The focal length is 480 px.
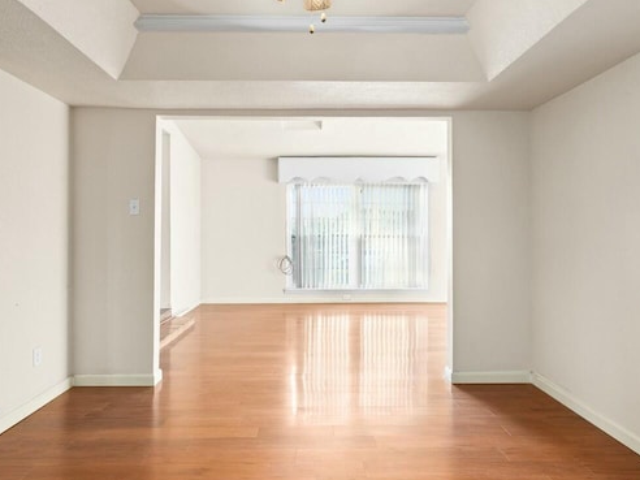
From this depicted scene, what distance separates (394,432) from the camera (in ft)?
9.56

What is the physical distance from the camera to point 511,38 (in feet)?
9.04

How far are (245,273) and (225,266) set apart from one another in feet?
1.15

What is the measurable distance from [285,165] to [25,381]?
214 inches

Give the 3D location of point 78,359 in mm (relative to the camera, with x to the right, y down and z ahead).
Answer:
(-1892, 939, 3641)

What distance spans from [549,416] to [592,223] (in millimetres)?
1274

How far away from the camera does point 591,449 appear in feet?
9.11

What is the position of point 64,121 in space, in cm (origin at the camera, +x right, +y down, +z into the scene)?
(-196, -91, 352)

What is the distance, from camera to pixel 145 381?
12.1 feet

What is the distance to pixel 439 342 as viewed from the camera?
17.5 feet

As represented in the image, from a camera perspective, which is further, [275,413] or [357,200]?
[357,200]

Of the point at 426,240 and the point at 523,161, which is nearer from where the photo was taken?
the point at 523,161

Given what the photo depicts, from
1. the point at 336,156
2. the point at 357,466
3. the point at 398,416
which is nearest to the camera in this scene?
the point at 357,466

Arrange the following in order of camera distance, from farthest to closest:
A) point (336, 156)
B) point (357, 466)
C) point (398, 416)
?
point (336, 156)
point (398, 416)
point (357, 466)

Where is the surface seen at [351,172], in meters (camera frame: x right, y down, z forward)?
(0.51, -1.11, 7.90)

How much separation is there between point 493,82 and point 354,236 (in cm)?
501

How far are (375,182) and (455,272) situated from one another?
4.27 m

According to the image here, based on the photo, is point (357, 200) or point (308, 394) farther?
point (357, 200)

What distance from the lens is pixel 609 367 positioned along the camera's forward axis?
301 cm

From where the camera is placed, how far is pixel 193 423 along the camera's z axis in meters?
2.97

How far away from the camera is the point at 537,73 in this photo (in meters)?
3.05

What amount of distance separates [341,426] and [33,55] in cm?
279

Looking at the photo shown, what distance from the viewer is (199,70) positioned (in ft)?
10.1
